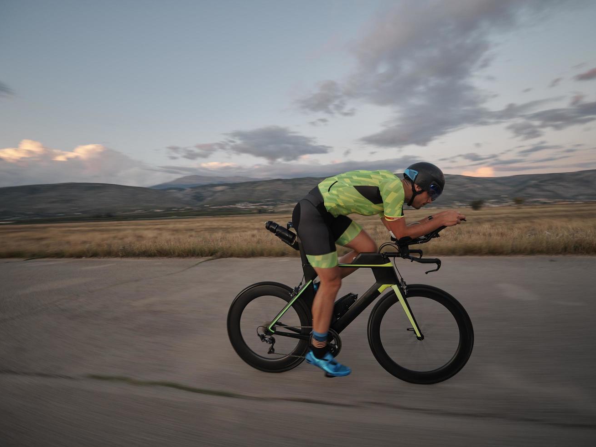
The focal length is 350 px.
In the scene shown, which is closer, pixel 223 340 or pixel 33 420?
pixel 33 420

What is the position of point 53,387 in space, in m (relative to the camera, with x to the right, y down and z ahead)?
(-1.84, 1.24, 2.68)

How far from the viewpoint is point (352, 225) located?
9.41 ft

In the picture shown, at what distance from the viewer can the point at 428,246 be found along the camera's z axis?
8398mm

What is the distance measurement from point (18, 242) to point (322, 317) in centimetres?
2277

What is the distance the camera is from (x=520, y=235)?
33.7 ft

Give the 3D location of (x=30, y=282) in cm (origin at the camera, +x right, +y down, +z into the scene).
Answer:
(-507, 112, 676)

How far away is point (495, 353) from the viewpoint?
9.51 feet

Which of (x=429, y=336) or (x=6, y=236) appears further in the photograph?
(x=6, y=236)

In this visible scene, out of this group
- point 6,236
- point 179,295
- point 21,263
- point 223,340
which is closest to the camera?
point 223,340

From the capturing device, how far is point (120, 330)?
3898 millimetres

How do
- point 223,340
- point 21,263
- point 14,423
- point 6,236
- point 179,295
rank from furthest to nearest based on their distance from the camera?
point 6,236 > point 21,263 > point 179,295 > point 223,340 > point 14,423

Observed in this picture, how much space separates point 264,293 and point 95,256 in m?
9.54

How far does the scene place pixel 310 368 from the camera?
9.50 feet

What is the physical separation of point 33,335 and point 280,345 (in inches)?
115

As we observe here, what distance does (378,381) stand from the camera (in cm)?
258

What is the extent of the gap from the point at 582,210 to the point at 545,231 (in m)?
39.9

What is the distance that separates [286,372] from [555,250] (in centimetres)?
720

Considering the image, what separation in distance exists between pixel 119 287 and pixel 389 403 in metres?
5.22

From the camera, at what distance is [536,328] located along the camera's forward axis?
11.1ft

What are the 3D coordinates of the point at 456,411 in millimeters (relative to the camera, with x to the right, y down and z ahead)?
(979, 1161, 2142)

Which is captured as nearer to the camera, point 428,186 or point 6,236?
point 428,186

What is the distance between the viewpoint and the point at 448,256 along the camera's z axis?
786 cm
